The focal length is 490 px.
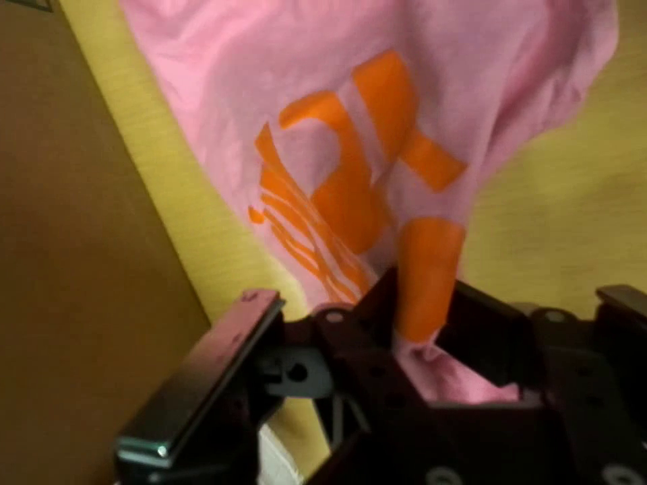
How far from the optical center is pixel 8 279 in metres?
0.225

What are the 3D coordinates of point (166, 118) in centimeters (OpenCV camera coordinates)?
(-10.6, -8.4, 33.7)

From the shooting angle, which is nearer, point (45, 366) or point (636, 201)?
point (45, 366)

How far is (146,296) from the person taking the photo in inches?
12.53

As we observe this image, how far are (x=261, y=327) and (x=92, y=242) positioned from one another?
7.96 inches

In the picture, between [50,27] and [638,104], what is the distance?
36.0 cm

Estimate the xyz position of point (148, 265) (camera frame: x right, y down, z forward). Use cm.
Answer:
(-11.6, 1.5, 33.0)

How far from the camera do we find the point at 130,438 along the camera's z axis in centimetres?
8.4

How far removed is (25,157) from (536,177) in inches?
11.53

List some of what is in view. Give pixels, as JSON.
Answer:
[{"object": "pink t-shirt", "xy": [478, 87]}]

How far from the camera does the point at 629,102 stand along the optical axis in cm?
28.9

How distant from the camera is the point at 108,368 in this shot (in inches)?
10.40

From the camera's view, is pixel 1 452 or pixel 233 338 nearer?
pixel 233 338

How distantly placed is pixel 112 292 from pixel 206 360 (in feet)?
0.668

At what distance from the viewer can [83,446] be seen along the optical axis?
9.12 inches

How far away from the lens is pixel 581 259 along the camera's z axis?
32.0cm

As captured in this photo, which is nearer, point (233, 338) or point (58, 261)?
point (233, 338)

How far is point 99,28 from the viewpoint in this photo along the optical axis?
32.8cm
